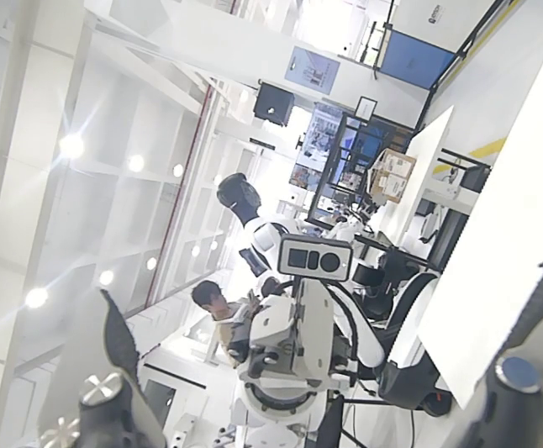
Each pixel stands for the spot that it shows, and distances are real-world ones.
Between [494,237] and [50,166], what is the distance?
3.914 m

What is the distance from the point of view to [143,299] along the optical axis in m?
6.418

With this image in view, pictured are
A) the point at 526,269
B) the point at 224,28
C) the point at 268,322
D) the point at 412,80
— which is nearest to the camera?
the point at 268,322

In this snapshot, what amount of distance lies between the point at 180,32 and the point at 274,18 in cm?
226.9

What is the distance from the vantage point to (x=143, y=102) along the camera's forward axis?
206.61 inches

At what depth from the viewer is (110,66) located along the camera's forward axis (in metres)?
4.538

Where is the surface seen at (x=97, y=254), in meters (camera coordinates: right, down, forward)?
(-2.201, 0.438, 5.232)

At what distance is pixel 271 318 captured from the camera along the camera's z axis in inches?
8.87

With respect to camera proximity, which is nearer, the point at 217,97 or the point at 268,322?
the point at 268,322

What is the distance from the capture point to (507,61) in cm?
284.7

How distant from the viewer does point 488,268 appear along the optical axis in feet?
1.528

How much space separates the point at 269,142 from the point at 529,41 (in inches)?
158.71

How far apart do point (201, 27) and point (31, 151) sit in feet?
6.956

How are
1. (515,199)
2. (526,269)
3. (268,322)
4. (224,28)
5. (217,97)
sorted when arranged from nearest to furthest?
(268,322) → (526,269) → (515,199) → (224,28) → (217,97)

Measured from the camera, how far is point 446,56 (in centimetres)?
461.5

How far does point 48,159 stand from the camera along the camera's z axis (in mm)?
3666

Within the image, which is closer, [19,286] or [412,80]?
[19,286]

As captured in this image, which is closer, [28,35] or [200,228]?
[28,35]

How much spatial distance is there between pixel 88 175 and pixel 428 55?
428.4cm

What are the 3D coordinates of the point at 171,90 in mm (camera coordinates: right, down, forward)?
(-1238, -1718, 5436)

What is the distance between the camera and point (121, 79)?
4752 millimetres

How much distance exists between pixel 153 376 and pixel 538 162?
20.146 feet

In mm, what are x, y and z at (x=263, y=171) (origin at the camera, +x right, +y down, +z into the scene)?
(-22, -786, 6253)
